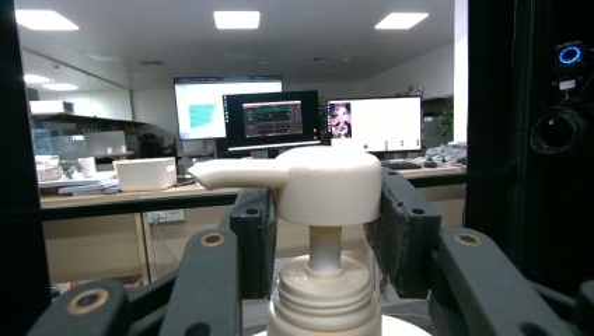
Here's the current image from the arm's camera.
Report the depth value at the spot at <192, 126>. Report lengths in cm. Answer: roughly 382.5cm
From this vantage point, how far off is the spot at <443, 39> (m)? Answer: roughly 5.145m
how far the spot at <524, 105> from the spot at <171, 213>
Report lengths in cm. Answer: roughly 161.6cm
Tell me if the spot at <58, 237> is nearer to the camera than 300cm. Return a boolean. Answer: true
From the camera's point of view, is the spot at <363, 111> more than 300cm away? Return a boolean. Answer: false
